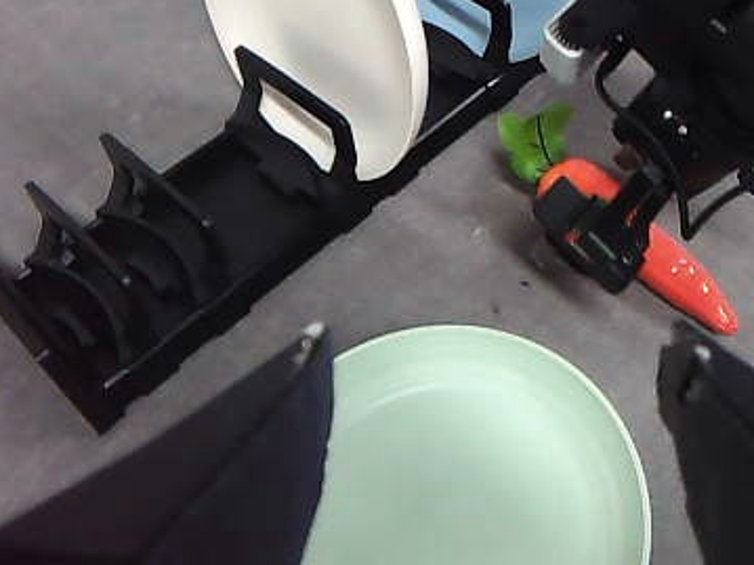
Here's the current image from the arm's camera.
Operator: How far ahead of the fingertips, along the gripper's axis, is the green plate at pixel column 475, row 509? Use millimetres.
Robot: It's 263 millimetres.
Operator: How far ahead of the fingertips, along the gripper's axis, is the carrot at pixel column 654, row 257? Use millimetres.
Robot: It's 365 millimetres.
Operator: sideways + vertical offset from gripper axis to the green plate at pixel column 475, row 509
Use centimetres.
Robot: Go 1.2 centimetres to the left and 25.0 centimetres down.
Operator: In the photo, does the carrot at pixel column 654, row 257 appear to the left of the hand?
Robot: No
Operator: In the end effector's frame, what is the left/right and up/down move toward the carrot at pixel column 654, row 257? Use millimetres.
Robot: To line the gripper up with the carrot at pixel column 654, row 257 in its own frame, it should move 86 millimetres to the right and 164 millimetres down.
